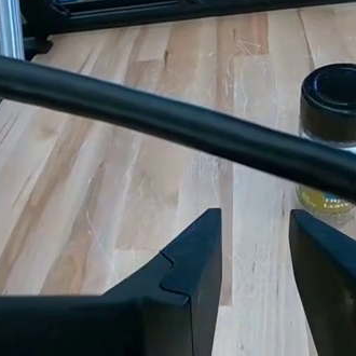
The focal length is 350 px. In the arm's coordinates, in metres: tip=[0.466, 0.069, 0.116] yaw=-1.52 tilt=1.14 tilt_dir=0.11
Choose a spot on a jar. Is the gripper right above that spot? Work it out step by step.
Jar: pixel (344, 129)
Going straight down, the gripper lands at: (266, 347)
Error right in the picture ≈ 0.047 m
Error up in the picture ≈ 0.071 m
Picture right, in the arm's axes = (cos(yaw), sin(yaw)) = (cos(-1.52), sin(-1.52)) = (0.051, -0.999)
Picture up, in the arm's axes = (-sin(yaw), cos(yaw)) = (0.999, 0.051)
Move = error right × picture right + error up × picture up = 0.047 × (0.051, -0.999) + 0.071 × (0.999, 0.051) = (0.073, -0.043) m
Target = tip + move = (0.466, 0.069) + (0.073, -0.043) = (0.539, 0.026) m
Length of the move = √(0.073² + (-0.043)²) = 0.085 m
Lined up (within 0.02 m)? 0.085 ≥ 0.02, so no
